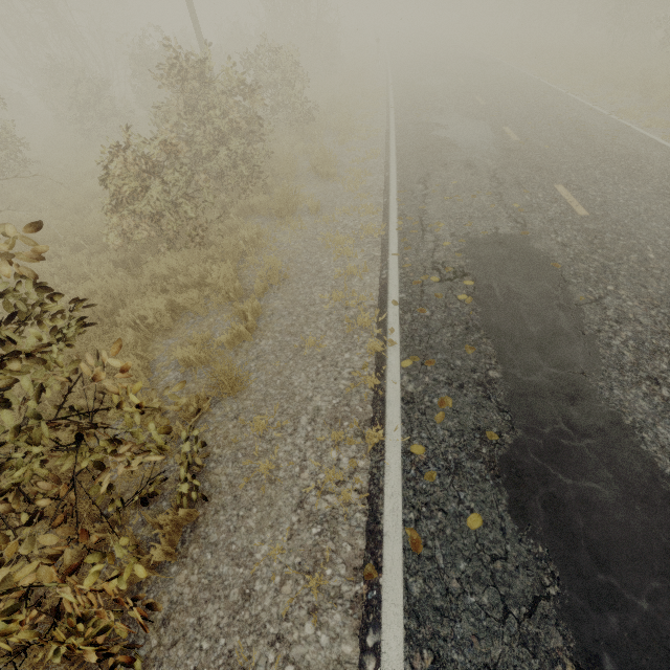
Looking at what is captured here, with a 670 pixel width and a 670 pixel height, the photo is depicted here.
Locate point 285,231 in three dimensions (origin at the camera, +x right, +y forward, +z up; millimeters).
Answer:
(-1159, 7805, 2402)

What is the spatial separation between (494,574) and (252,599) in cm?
204

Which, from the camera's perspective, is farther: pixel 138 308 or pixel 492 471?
pixel 138 308

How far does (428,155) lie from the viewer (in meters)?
9.95

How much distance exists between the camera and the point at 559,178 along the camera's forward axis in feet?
25.5

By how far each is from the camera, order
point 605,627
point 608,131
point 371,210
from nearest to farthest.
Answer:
point 605,627 < point 371,210 < point 608,131

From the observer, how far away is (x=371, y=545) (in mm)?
3031

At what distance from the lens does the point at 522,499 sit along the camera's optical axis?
10.0 ft

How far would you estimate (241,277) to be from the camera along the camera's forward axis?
259 inches

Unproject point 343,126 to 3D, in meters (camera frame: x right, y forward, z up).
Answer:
(0.34, 12.78, 7.97)

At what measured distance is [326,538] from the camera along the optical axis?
10.4ft

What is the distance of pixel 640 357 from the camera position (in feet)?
13.1

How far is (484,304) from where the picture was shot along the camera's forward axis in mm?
5000

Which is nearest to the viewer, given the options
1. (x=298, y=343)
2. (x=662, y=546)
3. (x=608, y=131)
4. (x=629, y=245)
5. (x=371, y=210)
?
(x=662, y=546)

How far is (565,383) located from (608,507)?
1.35 meters

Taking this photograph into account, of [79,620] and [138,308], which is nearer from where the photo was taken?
[79,620]

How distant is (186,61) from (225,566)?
32.3ft

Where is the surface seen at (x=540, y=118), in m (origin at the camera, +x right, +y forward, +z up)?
(6.98, 11.36, 7.33)

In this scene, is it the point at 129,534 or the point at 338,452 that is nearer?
the point at 129,534

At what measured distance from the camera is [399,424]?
12.4 ft

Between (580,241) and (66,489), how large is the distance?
7560 mm

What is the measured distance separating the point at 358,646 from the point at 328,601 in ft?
1.22
